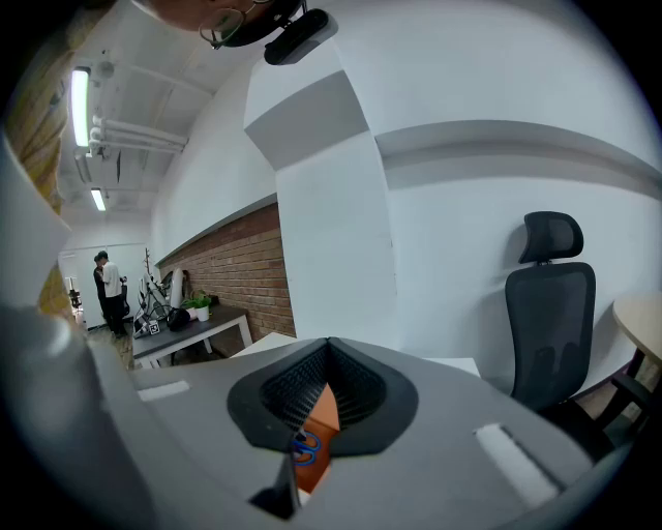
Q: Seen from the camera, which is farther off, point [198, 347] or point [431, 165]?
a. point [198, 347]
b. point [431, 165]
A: a.
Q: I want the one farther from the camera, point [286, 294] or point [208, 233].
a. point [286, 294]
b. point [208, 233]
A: b.
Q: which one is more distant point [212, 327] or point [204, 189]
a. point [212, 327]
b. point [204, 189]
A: b.
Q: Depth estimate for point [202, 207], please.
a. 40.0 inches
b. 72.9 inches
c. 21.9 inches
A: a.
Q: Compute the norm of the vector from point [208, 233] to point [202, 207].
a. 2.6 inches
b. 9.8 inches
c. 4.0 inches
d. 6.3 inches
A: b.
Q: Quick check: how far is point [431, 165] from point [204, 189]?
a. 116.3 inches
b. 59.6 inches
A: b.
